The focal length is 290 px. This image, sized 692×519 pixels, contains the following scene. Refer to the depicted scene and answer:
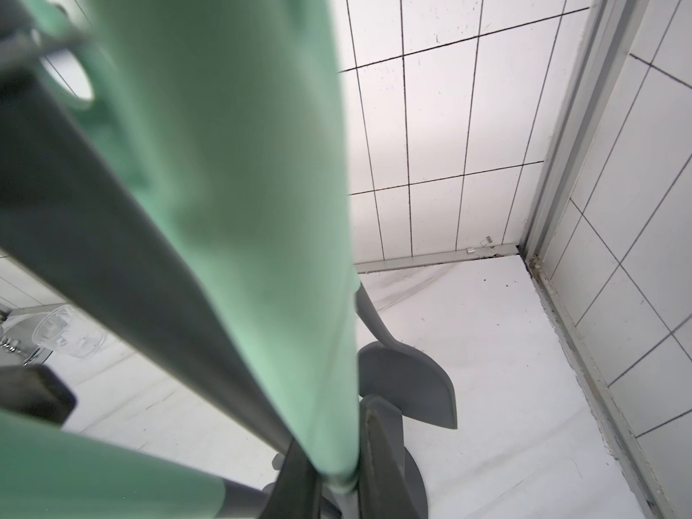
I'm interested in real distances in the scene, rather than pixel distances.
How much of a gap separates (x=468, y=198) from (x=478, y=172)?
0.140 feet

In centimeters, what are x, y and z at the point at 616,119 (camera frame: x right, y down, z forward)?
(28.8, -13.9, 31.7)

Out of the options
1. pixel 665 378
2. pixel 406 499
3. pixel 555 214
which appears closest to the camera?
pixel 406 499

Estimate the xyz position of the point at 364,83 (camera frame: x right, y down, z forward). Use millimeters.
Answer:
(21, -192, 340)

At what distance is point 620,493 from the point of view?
0.943ft

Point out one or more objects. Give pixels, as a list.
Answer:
- smooth mint handle (249, 269)
- spatula (406, 381)

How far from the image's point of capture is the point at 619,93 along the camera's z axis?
309 mm

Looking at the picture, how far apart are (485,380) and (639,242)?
8.43 inches

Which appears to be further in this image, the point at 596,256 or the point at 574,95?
the point at 596,256

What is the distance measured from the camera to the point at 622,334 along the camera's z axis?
34.6 centimetres

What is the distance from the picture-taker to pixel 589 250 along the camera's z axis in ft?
1.264

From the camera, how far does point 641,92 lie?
284 mm

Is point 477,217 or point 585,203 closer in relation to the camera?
point 585,203

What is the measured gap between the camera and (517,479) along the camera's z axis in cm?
30.8

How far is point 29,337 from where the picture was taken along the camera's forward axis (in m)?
0.569

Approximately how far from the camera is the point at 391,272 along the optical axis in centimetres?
50.8

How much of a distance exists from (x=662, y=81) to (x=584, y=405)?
0.308m

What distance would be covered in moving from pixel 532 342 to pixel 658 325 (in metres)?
0.121
